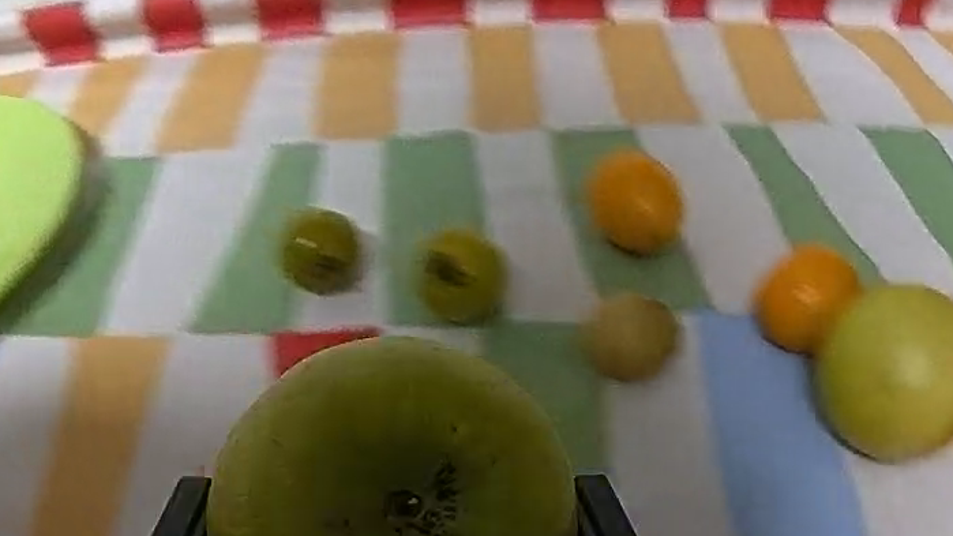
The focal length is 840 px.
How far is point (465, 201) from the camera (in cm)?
32.0
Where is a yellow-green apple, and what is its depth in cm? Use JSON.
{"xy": [896, 367], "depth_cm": 19.1}
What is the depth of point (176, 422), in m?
0.248
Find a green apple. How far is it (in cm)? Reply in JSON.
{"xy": [389, 518], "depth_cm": 9.2}
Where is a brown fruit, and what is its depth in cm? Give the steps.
Location: (633, 338)
Edge pixels: (603, 375), (656, 300)
Span in pixels = sqrt((656 - 603)**2 + (375 - 300)**2) = 92 px
Actual span ~ 2.7 cm
Distance from the camera = focal length * actual span / span in pixels = 840 * 2.7 / 92 = 24.7 cm
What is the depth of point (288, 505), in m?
0.093
